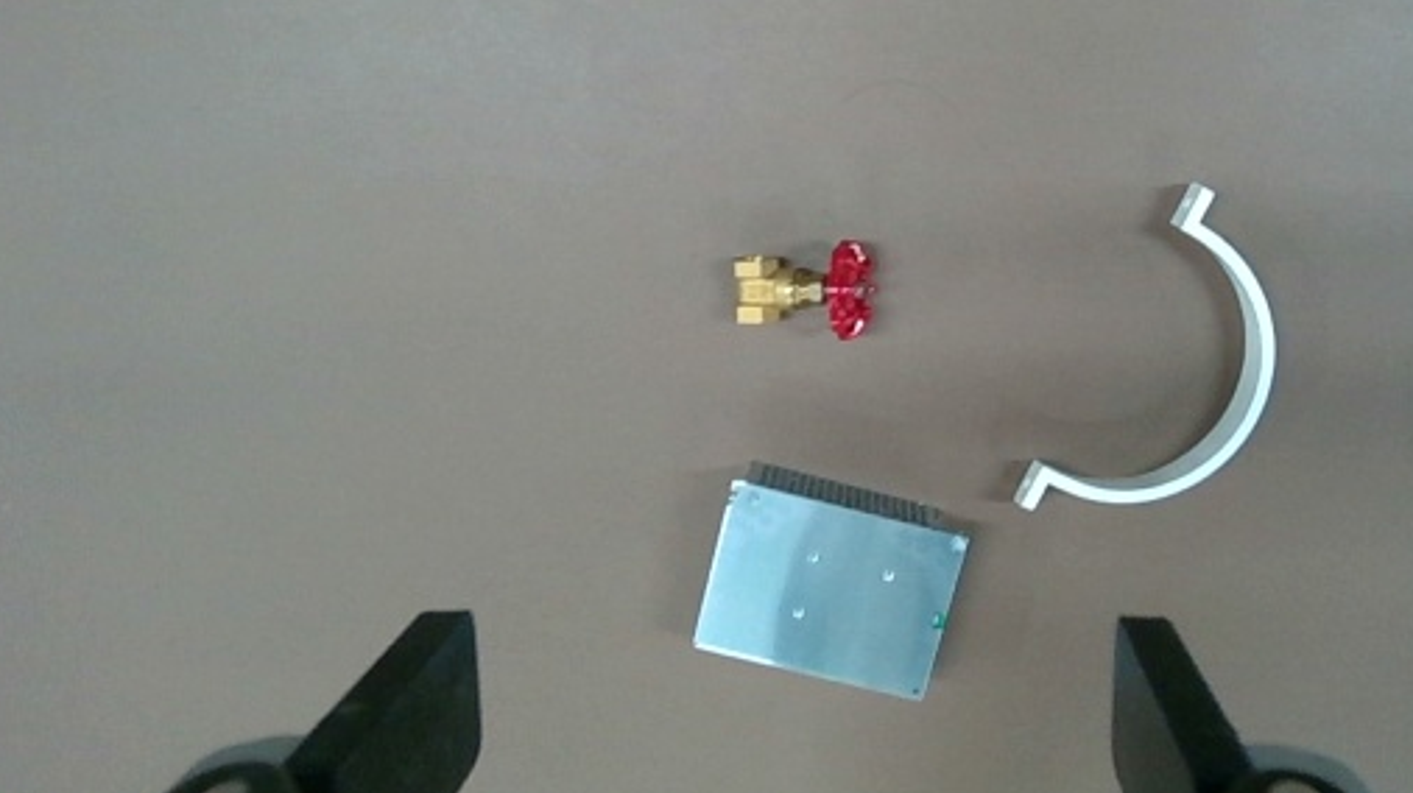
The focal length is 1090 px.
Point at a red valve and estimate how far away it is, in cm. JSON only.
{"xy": [850, 288], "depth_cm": 55.3}
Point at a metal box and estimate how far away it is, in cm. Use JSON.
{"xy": [833, 576], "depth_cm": 58.1}
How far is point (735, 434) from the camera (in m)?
0.61
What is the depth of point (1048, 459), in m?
0.61
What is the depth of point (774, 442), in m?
0.61
